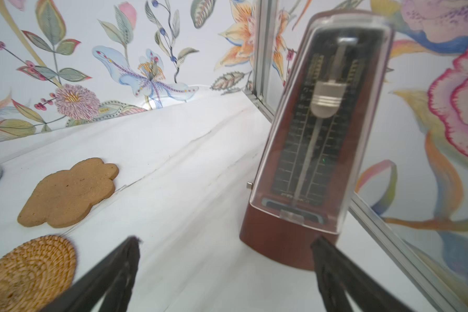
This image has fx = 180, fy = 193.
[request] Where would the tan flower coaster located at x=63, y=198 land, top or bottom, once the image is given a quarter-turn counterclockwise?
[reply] bottom
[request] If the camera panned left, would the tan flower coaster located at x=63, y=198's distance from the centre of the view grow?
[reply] no
